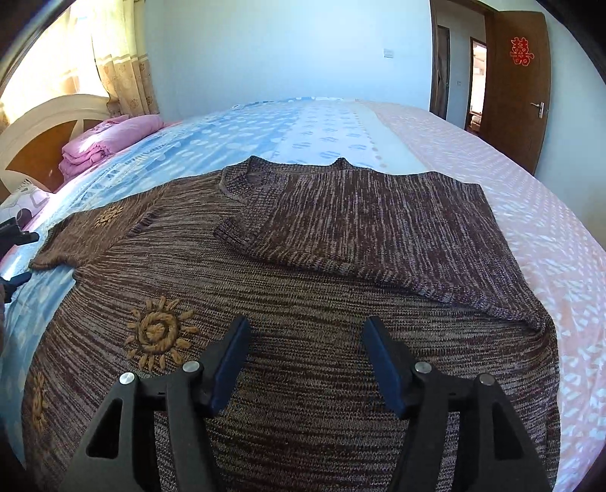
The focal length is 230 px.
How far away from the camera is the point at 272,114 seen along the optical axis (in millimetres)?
628

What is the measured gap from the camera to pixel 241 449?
0.234 feet

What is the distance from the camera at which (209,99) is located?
66.59 inches

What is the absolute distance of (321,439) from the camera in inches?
2.94

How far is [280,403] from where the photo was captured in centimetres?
8.8

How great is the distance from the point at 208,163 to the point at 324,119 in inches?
13.03

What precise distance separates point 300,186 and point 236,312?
137 mm

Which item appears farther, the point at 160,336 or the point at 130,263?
the point at 130,263

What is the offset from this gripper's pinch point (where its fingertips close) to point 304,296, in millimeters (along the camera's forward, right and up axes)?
(1, -1, 16)

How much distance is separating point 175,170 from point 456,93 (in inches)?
168.67

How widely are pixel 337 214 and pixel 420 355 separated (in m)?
0.120

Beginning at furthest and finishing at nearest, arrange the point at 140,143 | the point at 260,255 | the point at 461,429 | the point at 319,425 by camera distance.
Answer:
the point at 140,143 → the point at 260,255 → the point at 319,425 → the point at 461,429

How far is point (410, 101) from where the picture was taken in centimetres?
160.2

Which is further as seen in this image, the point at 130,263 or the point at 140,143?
the point at 140,143

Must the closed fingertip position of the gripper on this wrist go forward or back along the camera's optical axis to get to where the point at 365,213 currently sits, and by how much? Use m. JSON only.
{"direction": "forward", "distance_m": 0.048}

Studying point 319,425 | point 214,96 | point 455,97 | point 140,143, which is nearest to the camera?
point 319,425

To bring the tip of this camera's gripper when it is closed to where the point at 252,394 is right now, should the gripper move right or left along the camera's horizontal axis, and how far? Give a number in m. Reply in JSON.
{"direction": "left", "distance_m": 0.025}

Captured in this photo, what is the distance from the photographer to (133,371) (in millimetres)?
93

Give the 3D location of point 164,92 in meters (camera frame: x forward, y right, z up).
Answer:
(1.395, -1.276, 1.525)

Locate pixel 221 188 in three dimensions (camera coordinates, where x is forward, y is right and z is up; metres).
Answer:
(0.229, -0.089, 0.077)

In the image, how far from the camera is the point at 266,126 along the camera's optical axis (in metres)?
0.480

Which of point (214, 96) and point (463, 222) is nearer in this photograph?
point (463, 222)

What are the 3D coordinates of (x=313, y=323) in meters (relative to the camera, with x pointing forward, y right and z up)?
(0.117, 0.004, -0.033)

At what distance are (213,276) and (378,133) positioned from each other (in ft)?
1.405

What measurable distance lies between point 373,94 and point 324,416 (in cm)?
225.7

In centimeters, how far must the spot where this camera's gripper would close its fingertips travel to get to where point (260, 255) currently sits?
5.5

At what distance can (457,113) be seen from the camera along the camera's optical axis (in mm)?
2658
